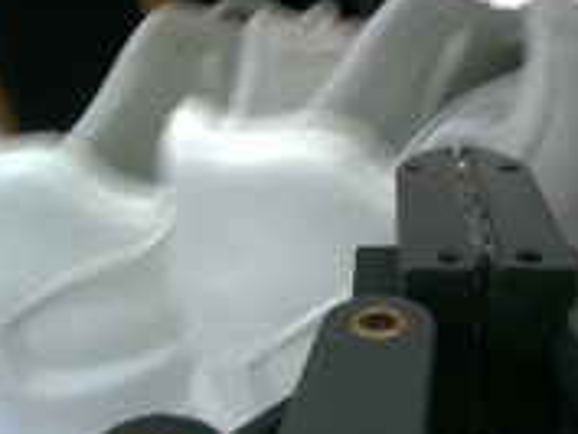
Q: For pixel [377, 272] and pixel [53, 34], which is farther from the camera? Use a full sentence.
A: Between pixel [377, 272] and pixel [53, 34], the one lying at greater depth is pixel [53, 34].
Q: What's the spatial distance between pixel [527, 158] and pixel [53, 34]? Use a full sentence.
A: Pixel [527, 158] and pixel [53, 34] sit about 136.5 cm from each other.
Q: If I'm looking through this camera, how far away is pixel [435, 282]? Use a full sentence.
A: The z-distance from the camera to pixel [435, 282] is 7.6 cm.
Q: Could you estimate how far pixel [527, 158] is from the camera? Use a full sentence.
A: The distance from the camera to pixel [527, 158] is 14.6 cm.
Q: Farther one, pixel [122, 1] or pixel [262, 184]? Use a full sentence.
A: Depth comparison of pixel [122, 1] and pixel [262, 184]: the farther is pixel [122, 1].
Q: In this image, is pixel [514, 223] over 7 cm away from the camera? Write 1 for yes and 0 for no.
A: 1
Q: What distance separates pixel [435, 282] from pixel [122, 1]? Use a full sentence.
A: The vector from pixel [435, 282] to pixel [122, 1] has a length of 149.6 cm.
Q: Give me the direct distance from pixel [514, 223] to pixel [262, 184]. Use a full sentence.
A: The estimated distance from pixel [262, 184] to pixel [514, 223] is 4.8 cm.
